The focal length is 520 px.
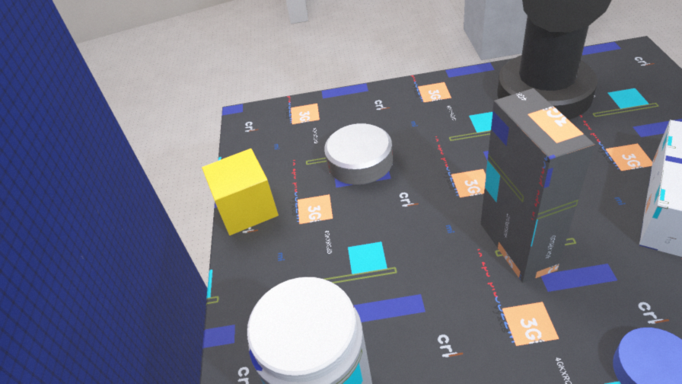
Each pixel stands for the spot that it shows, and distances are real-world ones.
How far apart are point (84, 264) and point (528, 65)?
2.021ft

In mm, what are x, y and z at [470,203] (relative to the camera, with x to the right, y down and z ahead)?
(151, 14, 609)

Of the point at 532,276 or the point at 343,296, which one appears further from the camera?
the point at 532,276

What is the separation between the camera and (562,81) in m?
0.672

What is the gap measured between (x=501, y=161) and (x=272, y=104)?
410mm

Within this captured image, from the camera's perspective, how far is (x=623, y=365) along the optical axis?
0.439 metres

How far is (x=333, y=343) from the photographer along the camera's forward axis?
364mm

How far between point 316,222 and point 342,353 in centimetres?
27.0

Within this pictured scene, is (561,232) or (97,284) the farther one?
(97,284)

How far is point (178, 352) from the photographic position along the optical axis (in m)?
0.914

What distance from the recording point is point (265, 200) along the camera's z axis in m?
0.607

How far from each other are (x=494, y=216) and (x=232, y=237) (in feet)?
0.979

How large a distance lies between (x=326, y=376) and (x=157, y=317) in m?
0.566

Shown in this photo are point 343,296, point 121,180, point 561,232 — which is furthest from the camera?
point 121,180

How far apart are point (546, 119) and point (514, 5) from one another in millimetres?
1737

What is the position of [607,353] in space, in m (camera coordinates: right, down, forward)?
(0.239, 0.144, 0.468)

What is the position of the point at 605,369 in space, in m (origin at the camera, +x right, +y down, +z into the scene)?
(0.232, 0.156, 0.458)

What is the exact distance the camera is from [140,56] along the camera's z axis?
249.9 centimetres

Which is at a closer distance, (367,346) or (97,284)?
(367,346)

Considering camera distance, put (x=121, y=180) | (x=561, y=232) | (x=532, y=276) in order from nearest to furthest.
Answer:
(x=561, y=232) < (x=532, y=276) < (x=121, y=180)

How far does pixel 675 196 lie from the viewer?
0.500 metres

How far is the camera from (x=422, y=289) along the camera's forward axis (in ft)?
1.760

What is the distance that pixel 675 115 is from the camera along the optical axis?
671 millimetres
